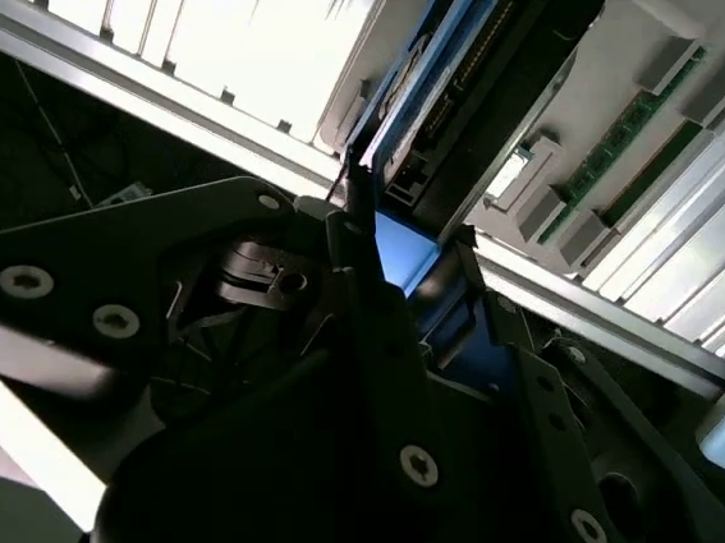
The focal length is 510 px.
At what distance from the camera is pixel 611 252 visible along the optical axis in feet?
1.187

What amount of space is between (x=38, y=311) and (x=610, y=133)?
323 millimetres

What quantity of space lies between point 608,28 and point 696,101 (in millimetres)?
68

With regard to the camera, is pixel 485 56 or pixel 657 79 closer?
pixel 485 56

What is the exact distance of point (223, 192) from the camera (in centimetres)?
10.5

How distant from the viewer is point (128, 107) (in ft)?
1.047

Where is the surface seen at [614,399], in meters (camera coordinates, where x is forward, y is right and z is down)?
(0.109, 0.054, 0.027)

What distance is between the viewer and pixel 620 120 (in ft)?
0.995

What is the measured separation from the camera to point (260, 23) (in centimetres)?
29.2

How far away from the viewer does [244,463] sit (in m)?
0.064

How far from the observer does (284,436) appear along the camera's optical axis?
0.230 ft

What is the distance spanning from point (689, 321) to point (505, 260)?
155mm

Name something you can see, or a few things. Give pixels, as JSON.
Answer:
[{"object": "disk", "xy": [437, 79]}]

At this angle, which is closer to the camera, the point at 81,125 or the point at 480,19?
the point at 480,19

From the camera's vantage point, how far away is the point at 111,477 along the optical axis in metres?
0.058

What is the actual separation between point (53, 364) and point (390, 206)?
0.313 ft

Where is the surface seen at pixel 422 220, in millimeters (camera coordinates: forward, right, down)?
(139, 16, -14)

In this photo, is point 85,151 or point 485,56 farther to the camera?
point 85,151
